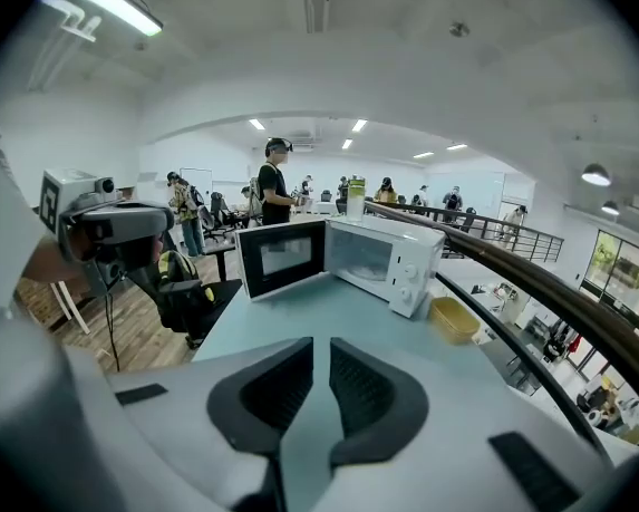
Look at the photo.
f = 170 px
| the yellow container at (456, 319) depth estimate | 0.45 metres |
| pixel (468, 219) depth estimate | 2.70 metres |
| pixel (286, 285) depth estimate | 0.65 metres |
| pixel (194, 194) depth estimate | 2.26 metres |
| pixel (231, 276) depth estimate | 2.24 metres |
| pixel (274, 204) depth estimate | 1.59 metres |
